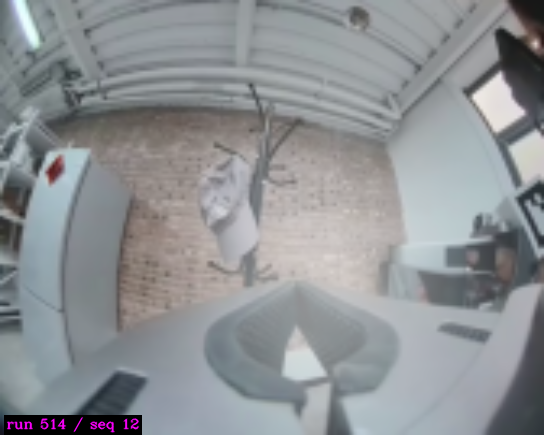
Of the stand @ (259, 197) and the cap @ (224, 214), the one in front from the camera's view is the cap.
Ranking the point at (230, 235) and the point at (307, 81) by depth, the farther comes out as the point at (307, 81).
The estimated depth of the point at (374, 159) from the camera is 157.5 cm.
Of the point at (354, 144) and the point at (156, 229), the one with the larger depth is the point at (354, 144).
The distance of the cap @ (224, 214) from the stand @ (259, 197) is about 19.1 cm.
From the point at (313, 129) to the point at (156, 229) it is 171.0 cm.
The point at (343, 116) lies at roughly 144.1 cm from the camera.
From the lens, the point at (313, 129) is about 152.3 cm away.
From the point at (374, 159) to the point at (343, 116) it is 62.9 cm.
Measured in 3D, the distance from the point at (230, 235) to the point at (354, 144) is 182.3 cm.
